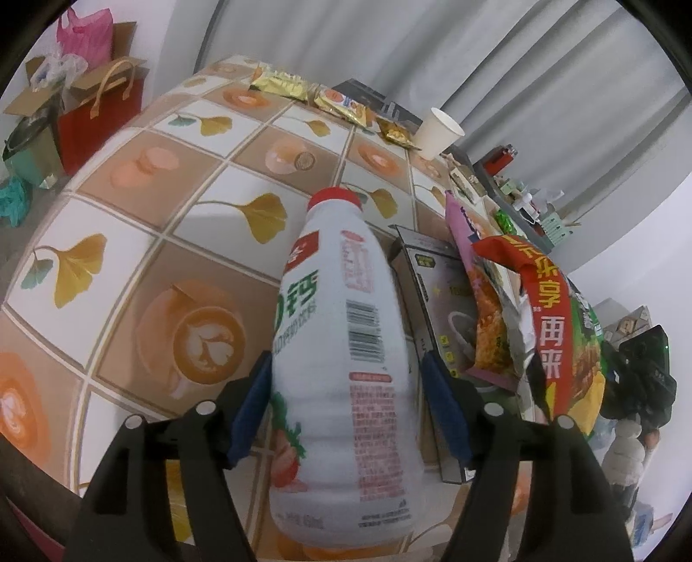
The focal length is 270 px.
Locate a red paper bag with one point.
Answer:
(101, 116)

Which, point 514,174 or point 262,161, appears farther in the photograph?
point 514,174

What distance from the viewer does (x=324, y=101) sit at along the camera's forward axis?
1.088 feet

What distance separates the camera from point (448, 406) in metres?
0.080

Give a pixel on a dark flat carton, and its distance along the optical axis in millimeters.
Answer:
(433, 311), 188 millimeters

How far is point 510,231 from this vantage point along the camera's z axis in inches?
17.71

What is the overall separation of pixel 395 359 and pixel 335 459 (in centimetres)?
4.3

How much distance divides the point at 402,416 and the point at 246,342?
94mm

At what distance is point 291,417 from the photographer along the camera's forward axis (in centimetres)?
8.1

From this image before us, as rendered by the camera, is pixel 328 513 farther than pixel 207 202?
No

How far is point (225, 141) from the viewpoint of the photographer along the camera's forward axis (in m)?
0.207

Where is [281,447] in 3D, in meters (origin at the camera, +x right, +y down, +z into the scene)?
(-0.023, 0.054, 0.080)

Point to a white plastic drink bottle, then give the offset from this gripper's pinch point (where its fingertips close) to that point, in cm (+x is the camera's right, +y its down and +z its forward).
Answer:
[341, 346], offset (-0.1, -1.6, -3.9)

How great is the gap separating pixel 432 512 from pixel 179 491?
0.540 ft

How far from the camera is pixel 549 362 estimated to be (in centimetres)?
13.1

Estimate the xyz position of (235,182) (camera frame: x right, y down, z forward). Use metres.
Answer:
(-0.089, -0.089, 0.190)

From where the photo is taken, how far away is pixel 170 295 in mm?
128

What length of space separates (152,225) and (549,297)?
0.277 meters

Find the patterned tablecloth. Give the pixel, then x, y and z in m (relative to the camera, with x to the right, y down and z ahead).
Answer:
(173, 208), at (-0.121, -0.059, 0.152)

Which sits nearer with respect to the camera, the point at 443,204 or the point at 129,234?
the point at 129,234

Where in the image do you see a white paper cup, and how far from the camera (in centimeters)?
(437, 132), 36.9 centimeters

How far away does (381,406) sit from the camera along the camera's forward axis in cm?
8.3
